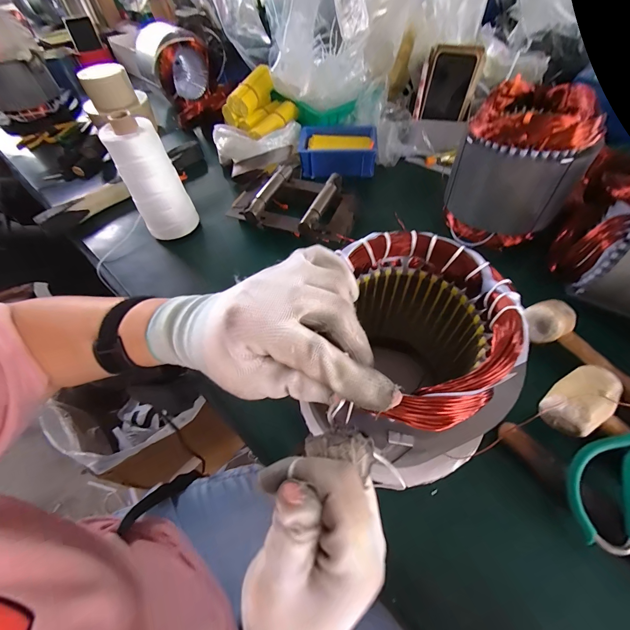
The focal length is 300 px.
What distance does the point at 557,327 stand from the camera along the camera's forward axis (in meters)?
0.321

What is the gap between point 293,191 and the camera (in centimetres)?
52.9

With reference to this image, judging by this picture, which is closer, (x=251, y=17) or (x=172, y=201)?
(x=172, y=201)

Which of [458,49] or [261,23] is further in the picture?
[261,23]

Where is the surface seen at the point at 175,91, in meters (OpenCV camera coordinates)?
(-0.345, -0.554, 0.738)

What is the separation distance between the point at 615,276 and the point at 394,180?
473 millimetres

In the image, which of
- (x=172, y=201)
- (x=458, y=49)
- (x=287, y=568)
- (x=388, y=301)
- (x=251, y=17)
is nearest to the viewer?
(x=287, y=568)

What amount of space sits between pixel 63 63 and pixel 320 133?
0.926m

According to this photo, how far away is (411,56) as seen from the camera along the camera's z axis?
61.7cm

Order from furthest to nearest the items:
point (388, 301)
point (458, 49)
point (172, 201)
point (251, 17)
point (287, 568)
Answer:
point (251, 17) > point (458, 49) > point (172, 201) > point (388, 301) > point (287, 568)

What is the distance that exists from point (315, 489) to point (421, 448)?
0.505ft

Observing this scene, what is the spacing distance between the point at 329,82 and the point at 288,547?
663 mm

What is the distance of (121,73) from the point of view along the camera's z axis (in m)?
0.554

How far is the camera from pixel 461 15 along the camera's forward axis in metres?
0.554

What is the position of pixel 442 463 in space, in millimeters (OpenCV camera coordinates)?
(119, 139, 277)

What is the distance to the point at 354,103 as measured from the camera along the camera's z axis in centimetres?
60.2

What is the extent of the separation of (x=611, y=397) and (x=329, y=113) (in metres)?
0.636

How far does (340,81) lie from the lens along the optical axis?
0.540 m

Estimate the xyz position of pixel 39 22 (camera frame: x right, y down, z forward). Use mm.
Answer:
(-1359, -1445, 1470)

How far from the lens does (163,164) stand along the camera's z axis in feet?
1.412

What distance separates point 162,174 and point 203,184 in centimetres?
20.5

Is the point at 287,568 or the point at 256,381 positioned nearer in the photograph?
the point at 287,568

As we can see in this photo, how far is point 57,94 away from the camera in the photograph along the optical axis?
0.785 metres
